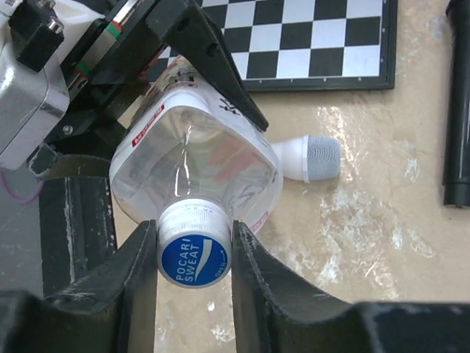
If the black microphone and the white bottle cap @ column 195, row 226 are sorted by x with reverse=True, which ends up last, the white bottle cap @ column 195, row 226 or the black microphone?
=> the white bottle cap
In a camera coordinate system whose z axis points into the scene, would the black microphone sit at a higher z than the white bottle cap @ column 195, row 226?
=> yes
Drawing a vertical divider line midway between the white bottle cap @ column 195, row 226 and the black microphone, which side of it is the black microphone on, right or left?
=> right
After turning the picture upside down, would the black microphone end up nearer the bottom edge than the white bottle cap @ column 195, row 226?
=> yes
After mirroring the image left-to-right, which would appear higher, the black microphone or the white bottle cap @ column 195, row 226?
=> the black microphone
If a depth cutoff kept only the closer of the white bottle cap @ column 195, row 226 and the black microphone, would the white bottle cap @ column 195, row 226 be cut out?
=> no
